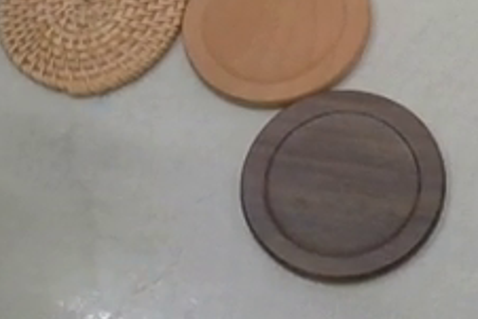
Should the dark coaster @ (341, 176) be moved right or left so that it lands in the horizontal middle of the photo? Left.
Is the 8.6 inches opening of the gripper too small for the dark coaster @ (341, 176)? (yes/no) No.
